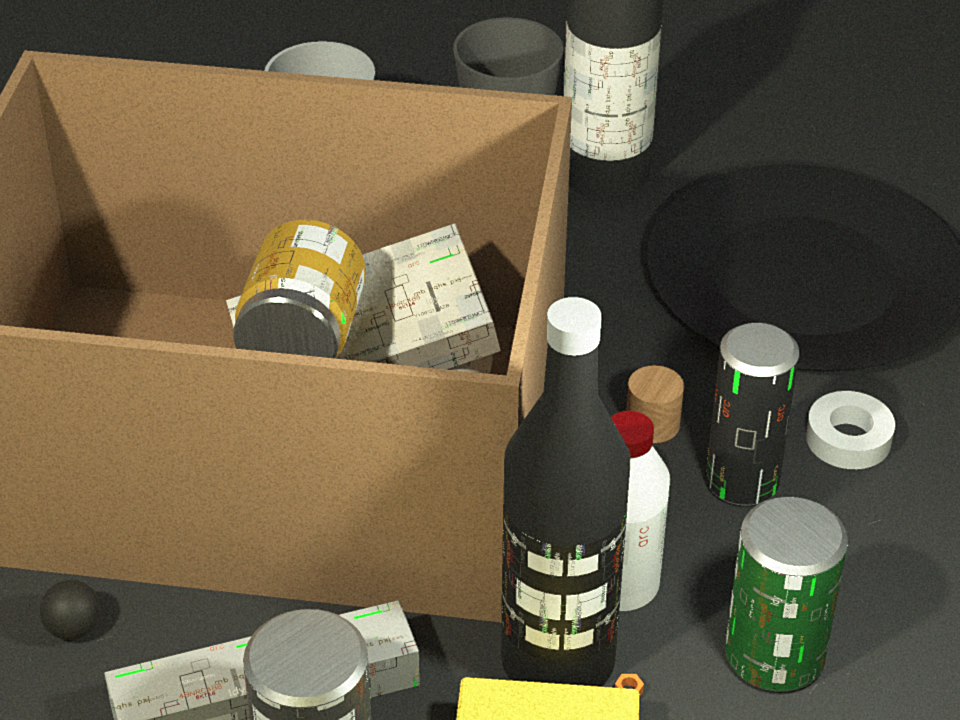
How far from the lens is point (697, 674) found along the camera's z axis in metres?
1.320

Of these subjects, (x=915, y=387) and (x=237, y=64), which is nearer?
(x=915, y=387)

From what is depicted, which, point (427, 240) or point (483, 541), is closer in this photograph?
point (483, 541)

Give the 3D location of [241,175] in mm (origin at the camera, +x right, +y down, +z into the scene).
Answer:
(-178, -138, 1499)

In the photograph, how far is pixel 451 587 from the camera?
4.378 ft

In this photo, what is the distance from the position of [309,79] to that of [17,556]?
392mm

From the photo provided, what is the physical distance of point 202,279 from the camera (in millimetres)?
1576

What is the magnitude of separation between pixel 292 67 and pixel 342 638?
2.081 feet

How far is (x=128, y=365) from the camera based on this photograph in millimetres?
1236

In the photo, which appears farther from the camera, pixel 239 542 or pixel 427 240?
pixel 427 240

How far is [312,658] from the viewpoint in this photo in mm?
1189

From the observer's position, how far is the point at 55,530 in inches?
53.24

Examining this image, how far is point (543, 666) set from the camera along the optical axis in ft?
4.204

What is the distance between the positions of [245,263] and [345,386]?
0.362m

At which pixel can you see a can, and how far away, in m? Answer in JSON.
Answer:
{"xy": [751, 413], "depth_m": 1.364}

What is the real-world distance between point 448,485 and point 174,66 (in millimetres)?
395

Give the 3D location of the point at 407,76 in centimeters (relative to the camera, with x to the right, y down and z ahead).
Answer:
(-6.6, -25.7, 182.0)

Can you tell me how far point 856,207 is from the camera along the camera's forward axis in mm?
1666
